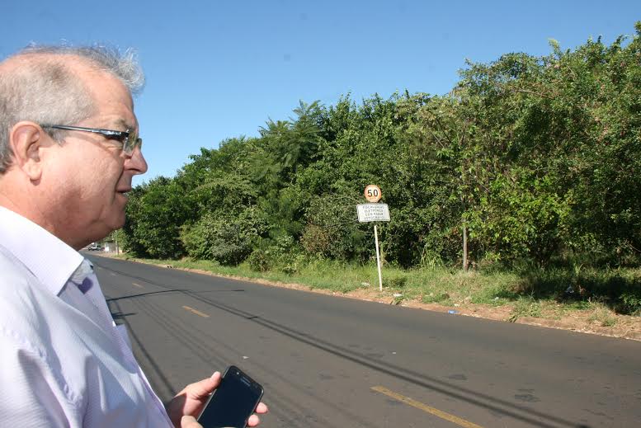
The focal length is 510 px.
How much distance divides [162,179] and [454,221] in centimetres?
3994

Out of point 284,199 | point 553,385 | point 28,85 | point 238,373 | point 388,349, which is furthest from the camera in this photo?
point 284,199

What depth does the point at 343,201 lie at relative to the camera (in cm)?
2261

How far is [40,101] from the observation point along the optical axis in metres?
1.26

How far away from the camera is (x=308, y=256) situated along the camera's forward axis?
24.4 m

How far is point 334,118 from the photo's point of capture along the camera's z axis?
28.7 meters

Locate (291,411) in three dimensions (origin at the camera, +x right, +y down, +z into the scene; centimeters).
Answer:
(-31, 210, 538)

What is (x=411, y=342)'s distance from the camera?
28.2 feet

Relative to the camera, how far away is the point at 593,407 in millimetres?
5305

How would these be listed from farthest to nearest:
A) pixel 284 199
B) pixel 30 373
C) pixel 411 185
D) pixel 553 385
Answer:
1. pixel 284 199
2. pixel 411 185
3. pixel 553 385
4. pixel 30 373

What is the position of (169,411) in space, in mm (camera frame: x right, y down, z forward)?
(-570, 748, 1910)

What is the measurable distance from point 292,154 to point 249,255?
6.47 m

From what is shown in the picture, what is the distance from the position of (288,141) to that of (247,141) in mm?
12936

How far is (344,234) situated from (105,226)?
21.2 meters

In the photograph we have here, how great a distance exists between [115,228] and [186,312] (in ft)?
38.1

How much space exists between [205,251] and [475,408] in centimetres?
3298

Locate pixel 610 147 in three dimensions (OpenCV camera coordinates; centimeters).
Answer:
(493, -113, 859)

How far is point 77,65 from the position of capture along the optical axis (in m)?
1.35

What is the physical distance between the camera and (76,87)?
4.36 feet

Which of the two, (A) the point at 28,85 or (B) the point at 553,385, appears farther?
(B) the point at 553,385

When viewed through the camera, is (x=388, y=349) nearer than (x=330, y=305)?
Yes

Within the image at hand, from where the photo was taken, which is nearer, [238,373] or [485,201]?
[238,373]

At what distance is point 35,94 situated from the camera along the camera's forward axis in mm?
1261
